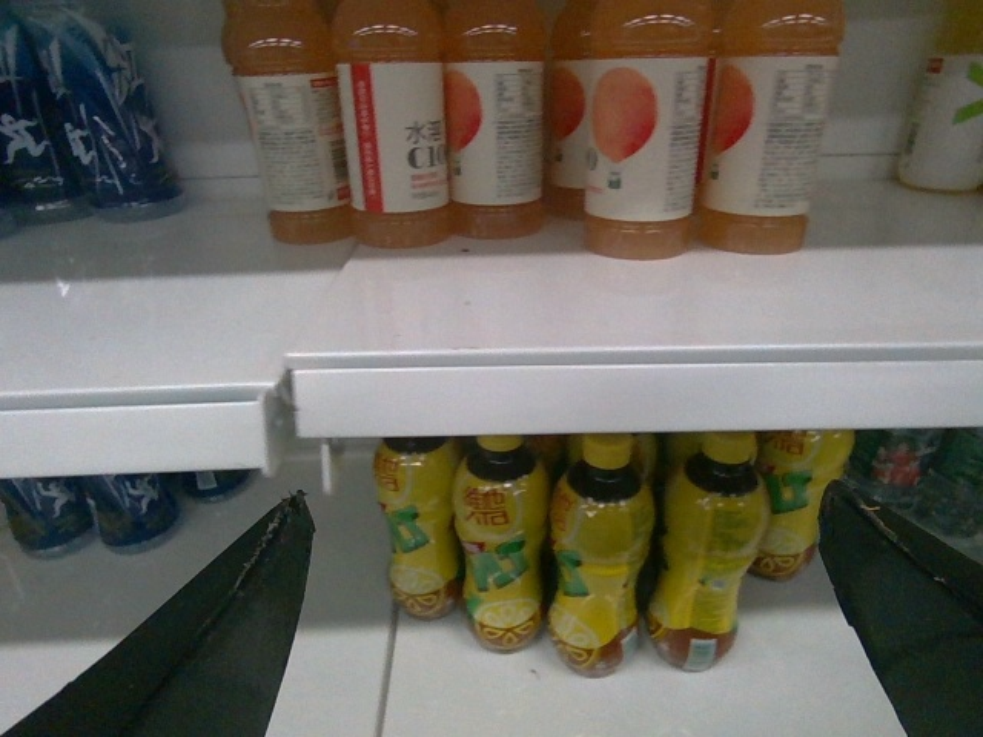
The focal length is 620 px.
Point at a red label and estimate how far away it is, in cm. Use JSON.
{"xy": [363, 95], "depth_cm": 35.0}
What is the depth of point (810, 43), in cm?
31.0
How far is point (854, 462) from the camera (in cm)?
55.8
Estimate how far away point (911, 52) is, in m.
0.485
